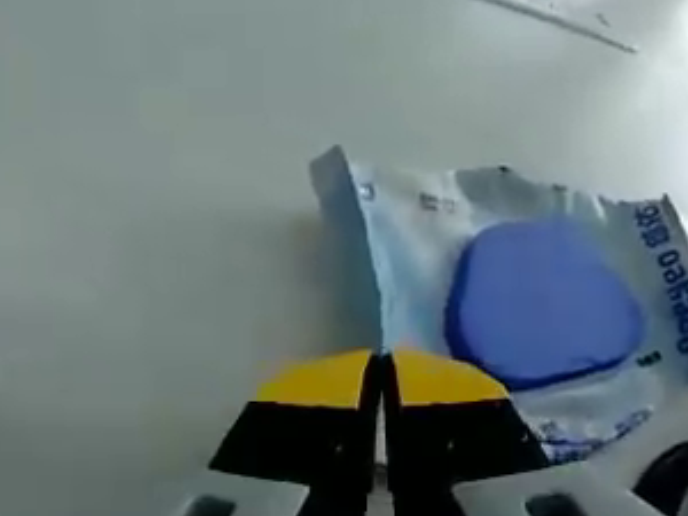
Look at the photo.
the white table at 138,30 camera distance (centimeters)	19.6
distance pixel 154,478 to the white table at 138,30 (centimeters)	18.8
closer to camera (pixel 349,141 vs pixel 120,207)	pixel 120,207
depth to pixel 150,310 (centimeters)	14.9
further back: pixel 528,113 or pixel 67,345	pixel 528,113
